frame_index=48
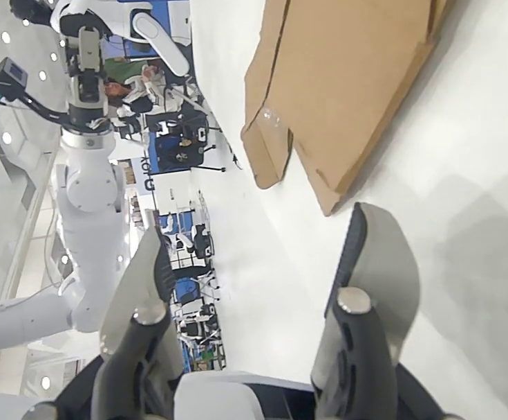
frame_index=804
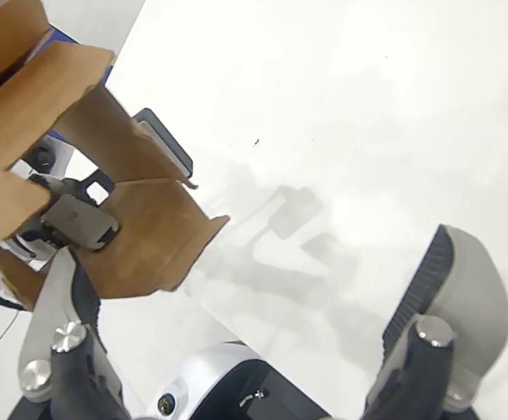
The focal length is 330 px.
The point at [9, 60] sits 0.122m from the camera.
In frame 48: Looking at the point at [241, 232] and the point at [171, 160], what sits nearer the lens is the point at [241, 232].
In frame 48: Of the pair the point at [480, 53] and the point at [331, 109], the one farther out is the point at [331, 109].
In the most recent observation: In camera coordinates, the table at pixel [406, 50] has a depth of 0.348m.
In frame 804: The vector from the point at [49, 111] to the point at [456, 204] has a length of 0.292m.
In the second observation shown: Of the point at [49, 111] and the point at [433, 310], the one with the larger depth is the point at [49, 111].
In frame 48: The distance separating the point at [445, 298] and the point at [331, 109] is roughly 0.104m.
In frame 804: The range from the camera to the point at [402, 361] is 0.070m.
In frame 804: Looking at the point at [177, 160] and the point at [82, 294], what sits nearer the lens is the point at [82, 294].
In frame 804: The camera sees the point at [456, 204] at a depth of 0.279m.
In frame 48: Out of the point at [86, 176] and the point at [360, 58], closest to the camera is the point at [360, 58].
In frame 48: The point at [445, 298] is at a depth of 0.126m.
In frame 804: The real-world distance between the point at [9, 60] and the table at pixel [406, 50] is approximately 0.352m.
